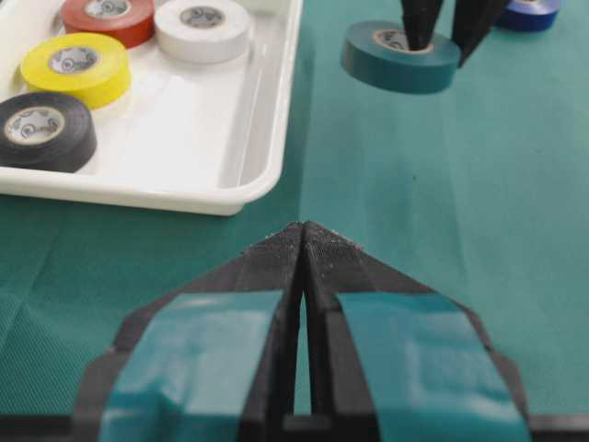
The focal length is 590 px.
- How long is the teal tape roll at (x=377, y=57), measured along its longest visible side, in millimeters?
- Approximately 61 millimeters.
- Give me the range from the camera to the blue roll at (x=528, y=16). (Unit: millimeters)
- Approximately 531 millimeters.
